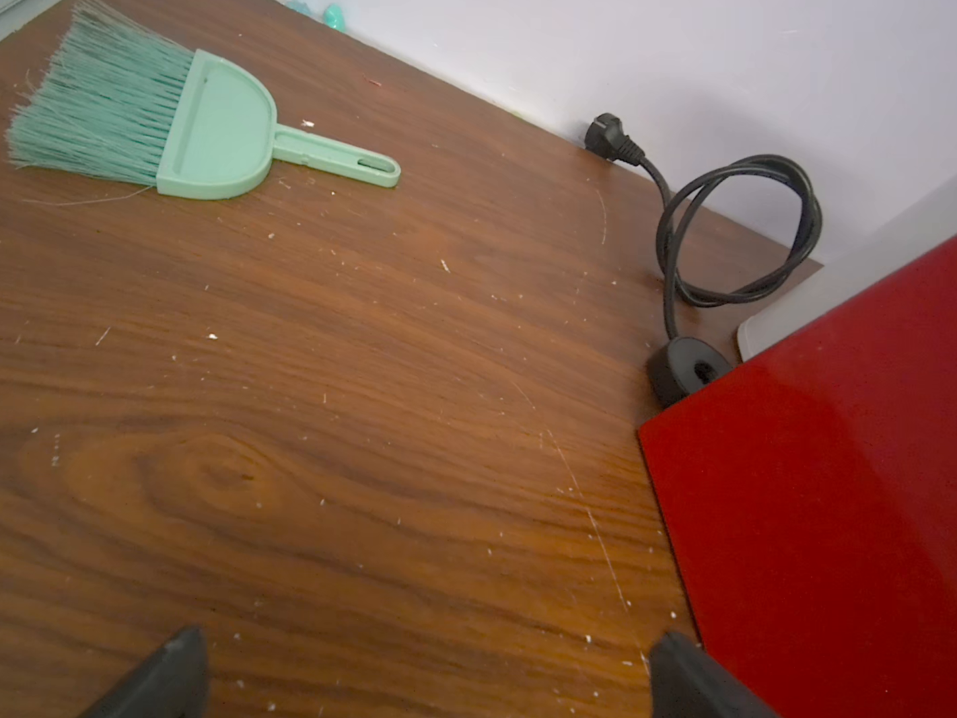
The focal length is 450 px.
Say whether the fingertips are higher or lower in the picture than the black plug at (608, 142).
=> Lower
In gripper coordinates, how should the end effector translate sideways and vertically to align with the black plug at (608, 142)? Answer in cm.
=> right by 17.5, then up by 7.1
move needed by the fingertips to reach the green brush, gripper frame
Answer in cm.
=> left by 15.4, then up by 9.2, then forward by 22.4
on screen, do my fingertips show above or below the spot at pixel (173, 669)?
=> Above
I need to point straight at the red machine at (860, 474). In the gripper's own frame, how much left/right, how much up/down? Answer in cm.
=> right by 16.5, then down by 2.2
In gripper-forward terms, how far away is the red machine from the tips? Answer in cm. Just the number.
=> 7.2
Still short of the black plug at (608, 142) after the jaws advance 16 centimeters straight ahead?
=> Yes
